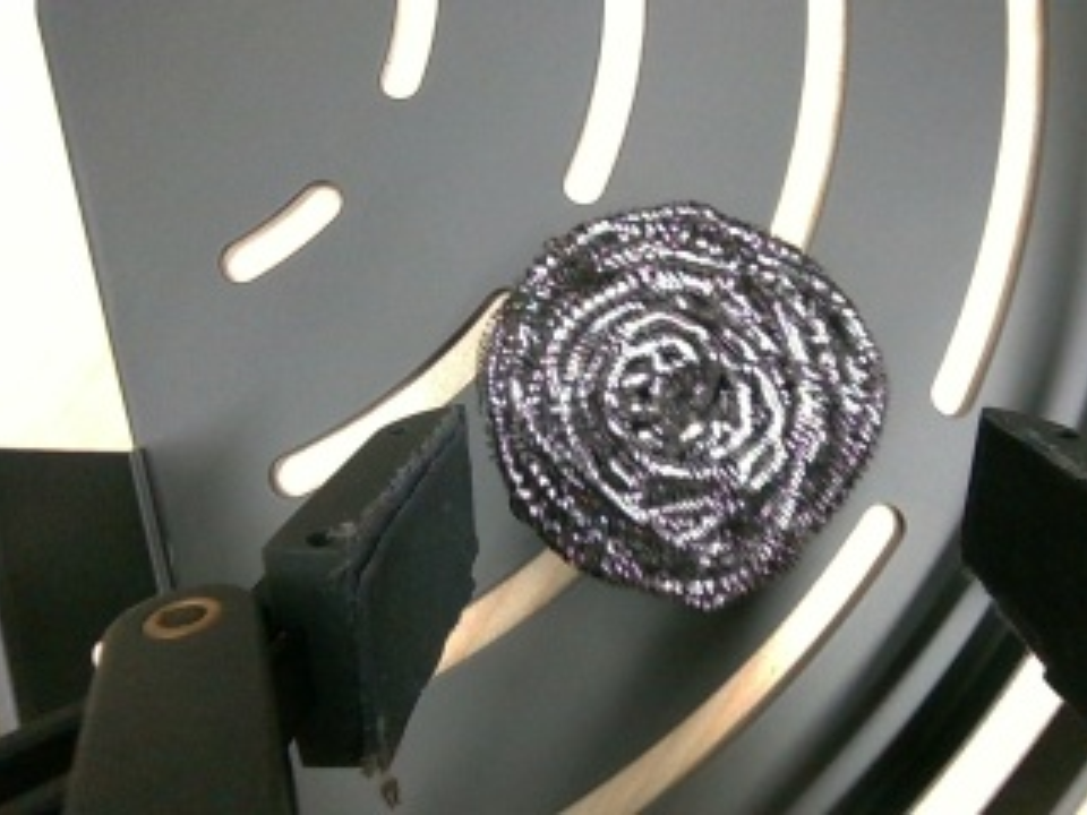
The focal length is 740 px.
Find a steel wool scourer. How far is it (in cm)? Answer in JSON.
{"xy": [684, 399], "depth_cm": 9.9}
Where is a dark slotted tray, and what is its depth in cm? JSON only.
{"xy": [242, 137], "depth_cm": 14.1}
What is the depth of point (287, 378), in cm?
13.8
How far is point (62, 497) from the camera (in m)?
0.114
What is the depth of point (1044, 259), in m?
0.144
